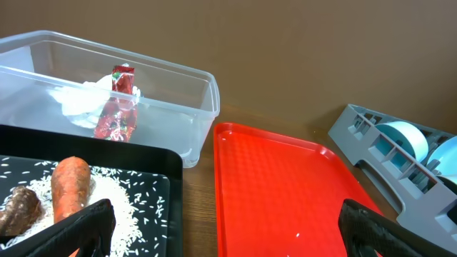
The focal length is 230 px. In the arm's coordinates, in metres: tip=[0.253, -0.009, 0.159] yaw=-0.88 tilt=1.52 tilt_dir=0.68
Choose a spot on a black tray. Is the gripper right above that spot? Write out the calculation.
Black tray: at (31, 143)
Spot straight below the gripper: below the image
Offset right in the image ≈ -0.209 m
Offset up in the image ≈ 0.170 m
Image right, in the arm's axes = (cos(yaw), sin(yaw)) = (cos(-0.88), sin(-0.88)) = (0.637, -0.771)
Image up, in the arm's axes = (-sin(yaw), cos(yaw)) = (0.771, 0.637)
Move = offset right × image right + offset up × image up = -0.209 × (0.637, -0.771) + 0.170 × (0.771, 0.637) = (-0.002, 0.269) m
New position = tip + move = (0.253, -0.009) + (-0.002, 0.269) = (0.251, 0.260) m
Distance to move = √((-0.002)² + 0.269²) = 0.269 m
Lined up (within 0.02 m)? 0.269 ≥ 0.02, so no
